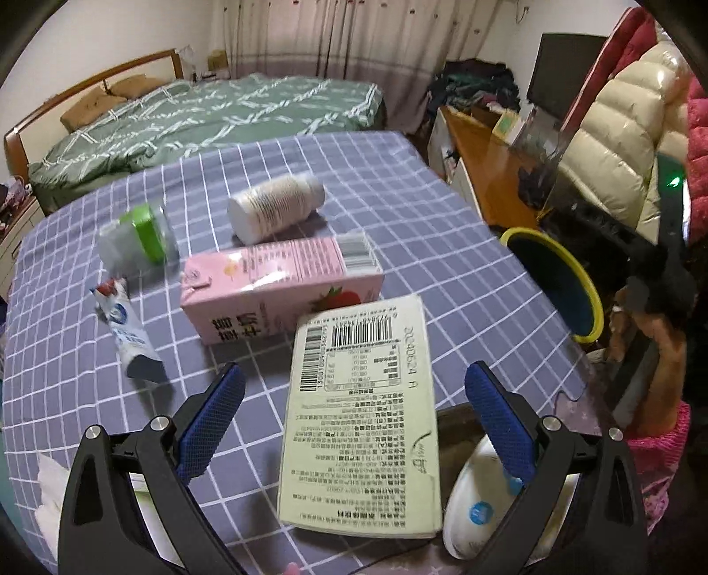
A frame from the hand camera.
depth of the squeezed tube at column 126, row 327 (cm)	13.1
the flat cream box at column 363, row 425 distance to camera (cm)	10.7
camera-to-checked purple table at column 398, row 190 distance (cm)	31.3
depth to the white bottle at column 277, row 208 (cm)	21.1
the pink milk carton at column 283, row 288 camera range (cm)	14.5
